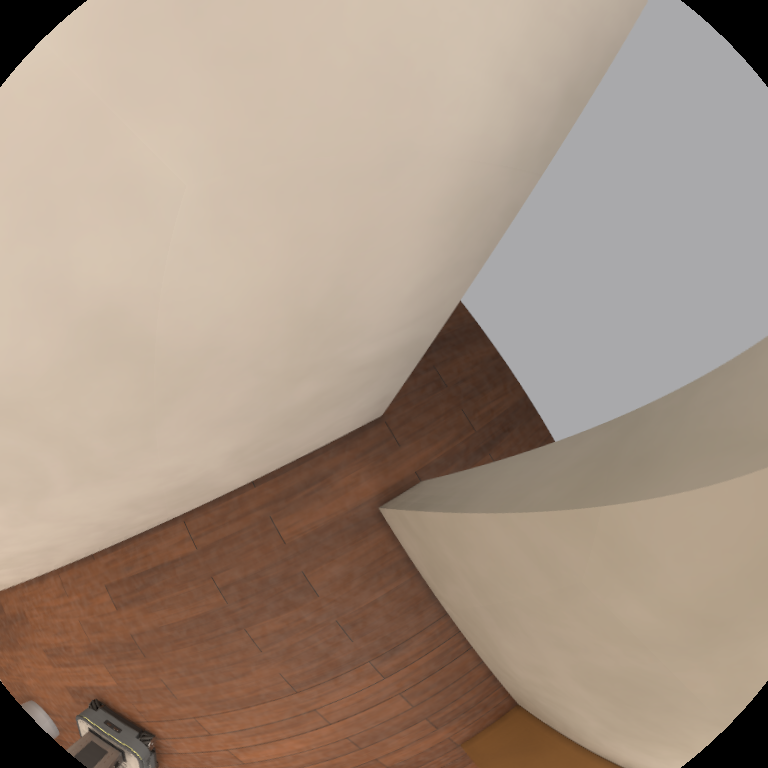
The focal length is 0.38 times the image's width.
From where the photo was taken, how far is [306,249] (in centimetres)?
24.6

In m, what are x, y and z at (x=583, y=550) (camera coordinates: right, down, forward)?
(0.212, 0.177, 0.225)

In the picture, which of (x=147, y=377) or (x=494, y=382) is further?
(x=494, y=382)

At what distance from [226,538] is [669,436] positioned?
1322 mm

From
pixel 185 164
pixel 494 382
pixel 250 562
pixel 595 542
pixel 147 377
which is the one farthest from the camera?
pixel 494 382

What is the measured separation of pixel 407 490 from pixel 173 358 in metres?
1.086

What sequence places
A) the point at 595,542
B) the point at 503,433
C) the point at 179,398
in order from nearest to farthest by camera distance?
the point at 595,542
the point at 179,398
the point at 503,433

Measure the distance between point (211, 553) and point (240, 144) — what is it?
1299 millimetres

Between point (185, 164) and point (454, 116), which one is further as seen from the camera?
point (454, 116)

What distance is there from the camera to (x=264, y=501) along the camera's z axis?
1047 millimetres

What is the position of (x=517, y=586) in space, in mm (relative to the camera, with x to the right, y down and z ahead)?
(226, 343, 377)

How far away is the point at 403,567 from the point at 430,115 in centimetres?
132.3

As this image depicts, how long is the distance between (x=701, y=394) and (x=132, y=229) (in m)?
0.530

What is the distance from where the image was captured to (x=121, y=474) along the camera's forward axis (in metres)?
0.376

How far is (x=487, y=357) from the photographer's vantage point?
1555mm

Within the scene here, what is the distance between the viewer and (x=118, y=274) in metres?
0.141

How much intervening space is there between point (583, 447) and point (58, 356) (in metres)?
0.630

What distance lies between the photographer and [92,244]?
10.7cm

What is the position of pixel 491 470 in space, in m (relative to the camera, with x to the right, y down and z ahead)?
(0.247, 0.199, 0.623)

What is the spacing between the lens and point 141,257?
146 millimetres

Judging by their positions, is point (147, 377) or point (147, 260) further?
point (147, 377)

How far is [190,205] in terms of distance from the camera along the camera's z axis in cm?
14.1

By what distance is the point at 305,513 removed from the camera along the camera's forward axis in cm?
106.6
